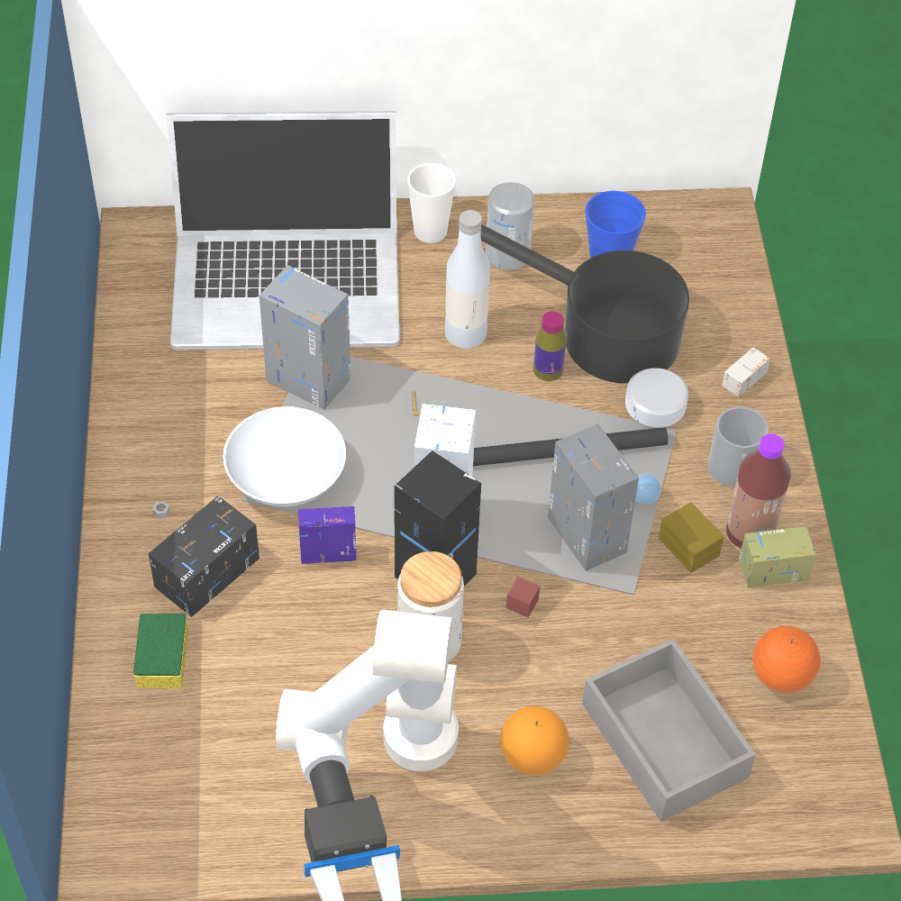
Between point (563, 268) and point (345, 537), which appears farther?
point (563, 268)

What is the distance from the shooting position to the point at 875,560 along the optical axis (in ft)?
11.989

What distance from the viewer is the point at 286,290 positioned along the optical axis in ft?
8.362

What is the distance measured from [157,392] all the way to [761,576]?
867mm

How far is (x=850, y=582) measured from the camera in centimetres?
362.2

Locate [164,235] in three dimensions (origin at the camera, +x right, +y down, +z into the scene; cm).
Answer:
(-42.6, -32.0, 285.5)

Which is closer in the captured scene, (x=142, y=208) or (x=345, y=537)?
(x=345, y=537)

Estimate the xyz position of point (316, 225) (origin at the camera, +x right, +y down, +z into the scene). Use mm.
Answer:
(-198, -332, 2837)

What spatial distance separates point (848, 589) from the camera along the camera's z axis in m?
3.612

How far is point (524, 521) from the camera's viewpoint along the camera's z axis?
2543 millimetres

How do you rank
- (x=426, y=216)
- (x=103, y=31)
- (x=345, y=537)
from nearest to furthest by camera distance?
1. (x=345, y=537)
2. (x=103, y=31)
3. (x=426, y=216)

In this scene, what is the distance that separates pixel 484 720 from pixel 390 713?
173 millimetres

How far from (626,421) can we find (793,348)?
4.658 feet

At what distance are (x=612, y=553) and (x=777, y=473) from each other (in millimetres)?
241

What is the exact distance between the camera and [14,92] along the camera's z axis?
4411 mm

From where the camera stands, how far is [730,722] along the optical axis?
7.542 feet

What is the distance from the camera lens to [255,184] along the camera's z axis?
279.0 centimetres
